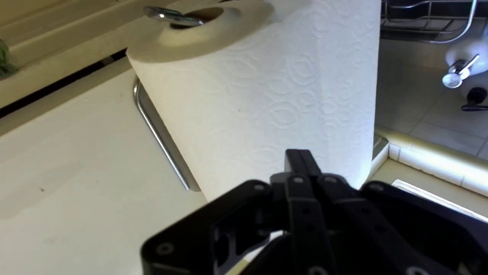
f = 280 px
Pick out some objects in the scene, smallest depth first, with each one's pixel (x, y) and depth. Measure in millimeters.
white paper towel roll: [244, 87]; 189 mm
metal paper towel holder: [174, 17]; 190 mm
metal paper towel holder: [143, 102]; 285 mm
soap dispenser: [468, 57]; 489 mm
metal dish rack: [438, 21]; 572 mm

